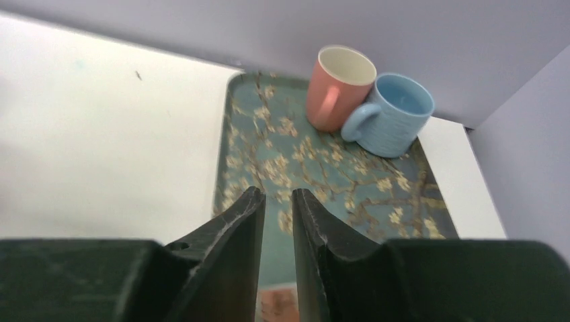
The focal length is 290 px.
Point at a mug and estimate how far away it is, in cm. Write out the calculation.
Position in the image: (384, 124)
Opposite edges: (367, 150), (414, 80)
Apparent size = sqrt((414 - 367)^2 + (150 - 80)^2) = 84 px
Actual size ≈ 12.4 cm
Distance from the camera = focal length * actual size / apparent size = 290 * 12.4 / 84 = 42.8 cm
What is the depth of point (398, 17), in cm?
41.9
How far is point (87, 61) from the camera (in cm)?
43.6
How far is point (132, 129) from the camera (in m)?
0.38
